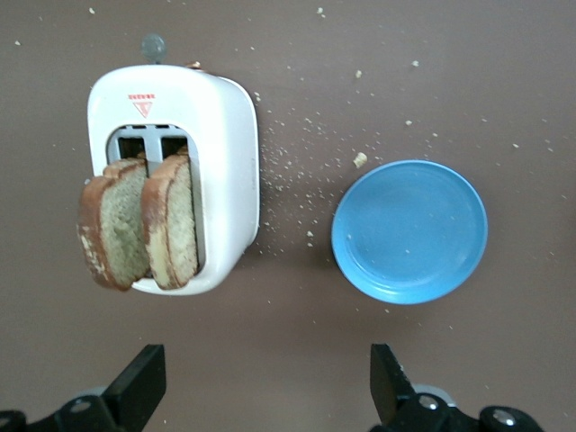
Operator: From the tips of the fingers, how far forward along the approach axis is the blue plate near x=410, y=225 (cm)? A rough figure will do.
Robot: Something like 31 cm.
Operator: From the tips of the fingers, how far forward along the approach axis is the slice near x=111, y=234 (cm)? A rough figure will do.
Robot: Something like 12 cm.
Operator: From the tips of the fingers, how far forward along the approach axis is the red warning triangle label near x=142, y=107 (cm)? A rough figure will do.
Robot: Something like 15 cm.
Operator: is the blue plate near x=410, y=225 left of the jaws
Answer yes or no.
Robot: no
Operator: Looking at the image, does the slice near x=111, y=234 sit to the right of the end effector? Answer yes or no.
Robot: no
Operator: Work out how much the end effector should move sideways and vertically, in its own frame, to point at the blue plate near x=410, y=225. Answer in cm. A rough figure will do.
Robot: It's 17 cm right and 3 cm up.
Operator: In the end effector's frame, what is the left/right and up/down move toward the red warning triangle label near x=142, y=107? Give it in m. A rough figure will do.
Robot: Shift 0.12 m left and 0.15 m up.
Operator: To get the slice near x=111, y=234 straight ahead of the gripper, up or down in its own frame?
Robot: It's up.
